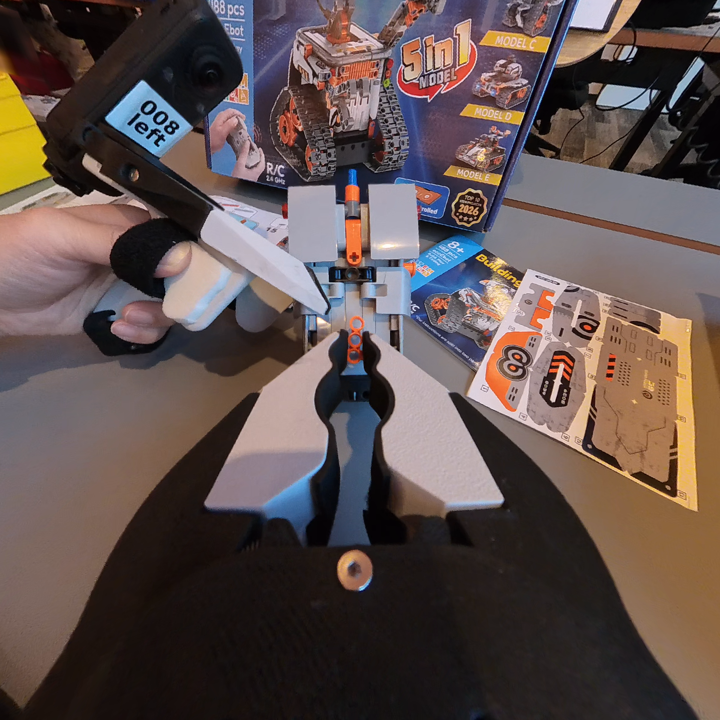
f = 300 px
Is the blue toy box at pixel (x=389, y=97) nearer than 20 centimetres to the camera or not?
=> nope
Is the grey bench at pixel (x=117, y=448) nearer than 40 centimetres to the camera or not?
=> yep
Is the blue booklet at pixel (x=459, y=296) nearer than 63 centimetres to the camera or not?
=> yep
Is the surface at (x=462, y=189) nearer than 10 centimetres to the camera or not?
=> nope
